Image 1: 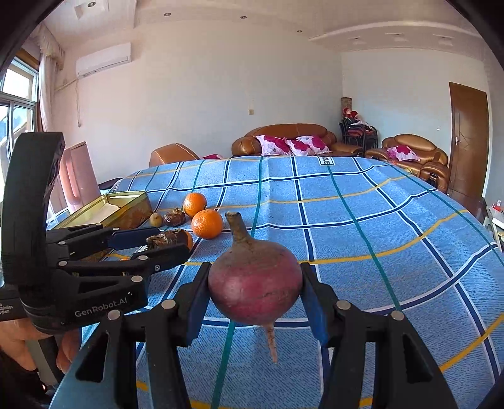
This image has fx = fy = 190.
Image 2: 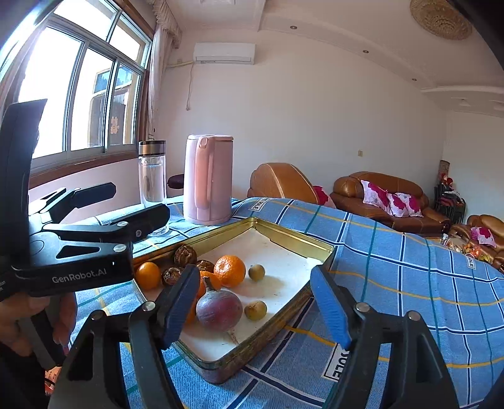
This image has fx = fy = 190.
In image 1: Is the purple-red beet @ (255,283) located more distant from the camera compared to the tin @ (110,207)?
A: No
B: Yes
A

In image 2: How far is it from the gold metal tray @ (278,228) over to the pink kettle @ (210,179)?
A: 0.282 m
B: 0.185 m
B

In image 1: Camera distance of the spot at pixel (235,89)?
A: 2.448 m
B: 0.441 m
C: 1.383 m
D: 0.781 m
A

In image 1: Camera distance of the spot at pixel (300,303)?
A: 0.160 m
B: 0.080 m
A

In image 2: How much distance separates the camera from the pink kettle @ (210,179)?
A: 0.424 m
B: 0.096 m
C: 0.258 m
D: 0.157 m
A

